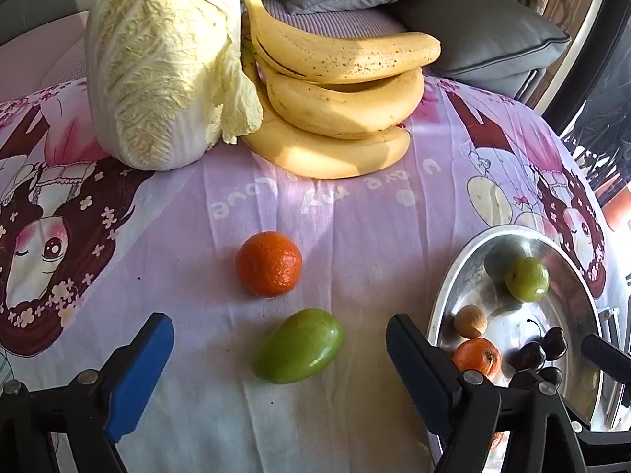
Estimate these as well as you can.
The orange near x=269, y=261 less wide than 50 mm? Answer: yes
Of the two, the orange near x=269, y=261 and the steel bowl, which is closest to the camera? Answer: the orange
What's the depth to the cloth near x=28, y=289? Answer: roughly 175 mm
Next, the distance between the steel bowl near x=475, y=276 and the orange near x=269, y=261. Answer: roughly 162 mm
